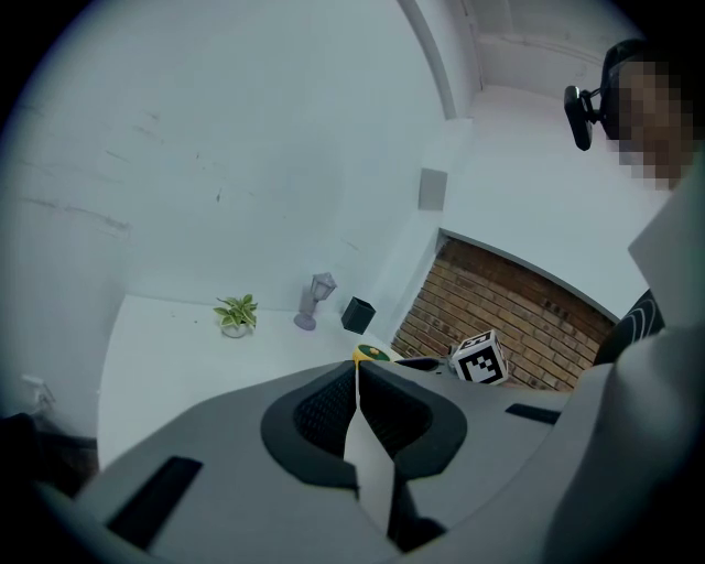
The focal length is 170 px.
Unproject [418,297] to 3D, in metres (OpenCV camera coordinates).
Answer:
(0.405, 0.122, 1.001)

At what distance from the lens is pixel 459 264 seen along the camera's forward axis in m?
0.900

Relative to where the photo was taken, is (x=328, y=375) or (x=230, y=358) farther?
(x=230, y=358)

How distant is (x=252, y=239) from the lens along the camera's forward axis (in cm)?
36.6

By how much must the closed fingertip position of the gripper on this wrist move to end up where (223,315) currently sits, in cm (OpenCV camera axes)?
(-25.7, 1.8, 15.7)

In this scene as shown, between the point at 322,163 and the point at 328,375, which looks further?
the point at 322,163

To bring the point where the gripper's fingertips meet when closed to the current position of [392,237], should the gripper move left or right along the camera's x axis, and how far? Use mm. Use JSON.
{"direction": "right", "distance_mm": 194}

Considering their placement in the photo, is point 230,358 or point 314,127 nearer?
point 230,358

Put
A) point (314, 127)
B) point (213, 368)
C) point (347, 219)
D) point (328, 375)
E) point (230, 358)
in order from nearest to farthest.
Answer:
point (328, 375) → point (213, 368) → point (230, 358) → point (314, 127) → point (347, 219)

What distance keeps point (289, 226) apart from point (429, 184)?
765 millimetres

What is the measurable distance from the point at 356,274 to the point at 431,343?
627 millimetres

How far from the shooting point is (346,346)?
52.5cm

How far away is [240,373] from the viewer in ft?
0.784

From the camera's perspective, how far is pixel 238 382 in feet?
0.724

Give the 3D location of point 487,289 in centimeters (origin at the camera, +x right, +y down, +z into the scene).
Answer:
(75.6, 6.0, 79.1)

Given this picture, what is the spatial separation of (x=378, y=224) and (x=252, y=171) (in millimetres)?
523

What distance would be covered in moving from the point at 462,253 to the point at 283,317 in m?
1.007

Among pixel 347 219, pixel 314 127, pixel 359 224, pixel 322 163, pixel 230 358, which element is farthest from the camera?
pixel 359 224

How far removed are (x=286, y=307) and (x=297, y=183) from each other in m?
0.384

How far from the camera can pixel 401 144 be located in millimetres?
580

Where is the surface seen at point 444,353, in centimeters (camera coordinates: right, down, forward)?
(52.9, 43.4, 85.1)

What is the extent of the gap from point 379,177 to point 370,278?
1.525 ft

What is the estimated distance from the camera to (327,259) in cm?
58.0

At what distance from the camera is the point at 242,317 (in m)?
0.292

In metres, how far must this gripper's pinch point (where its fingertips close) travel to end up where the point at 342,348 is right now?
0.429

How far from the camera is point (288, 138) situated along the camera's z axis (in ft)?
1.005

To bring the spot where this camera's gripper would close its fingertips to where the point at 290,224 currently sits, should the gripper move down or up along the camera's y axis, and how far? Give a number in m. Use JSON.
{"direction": "up", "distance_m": 0.201}
